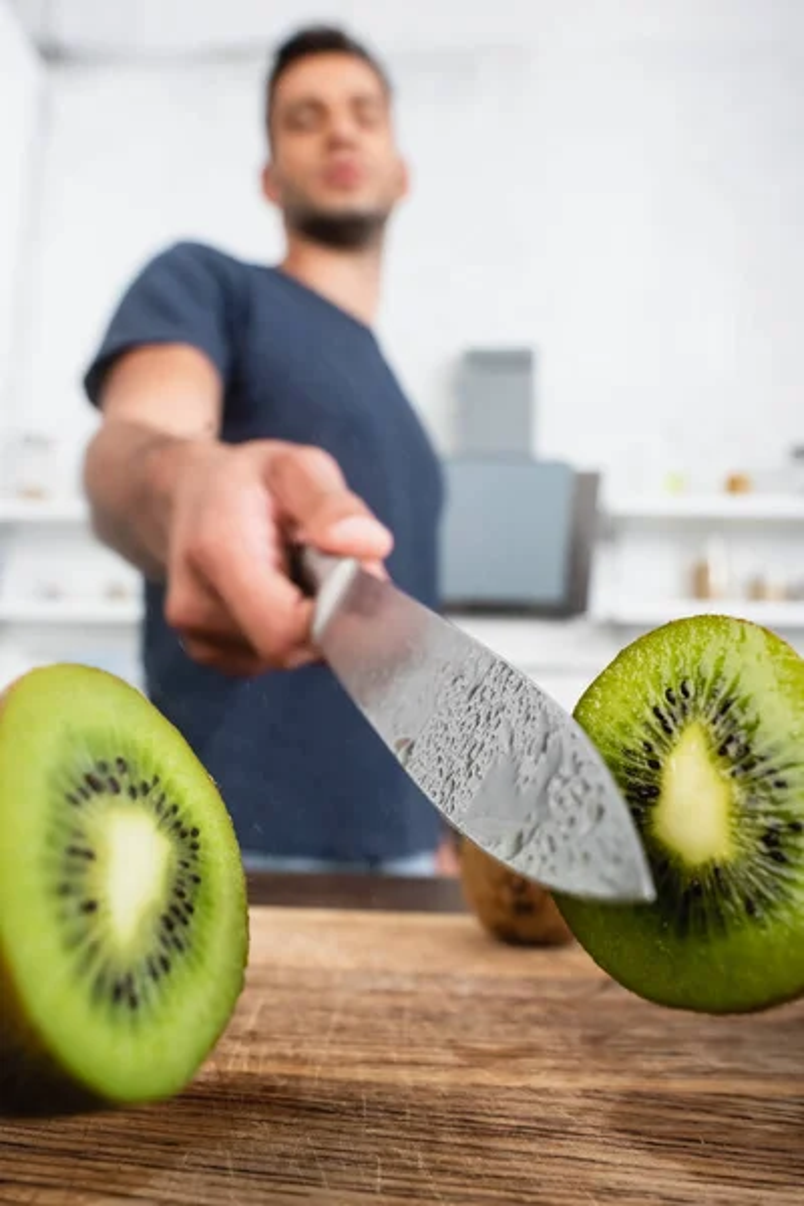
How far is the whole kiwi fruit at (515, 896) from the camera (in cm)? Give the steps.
Endpoints: (458, 866), (571, 941)
Actual size ≈ 7.5 cm
Size in the image = √((571 − 458)² + (941 − 866)²) = 136 px
Focal length ≈ 990 px
Distance from the camera = focal length × actual size ÷ size in the image = 990 × 7.5 ÷ 136 = 54.6 cm
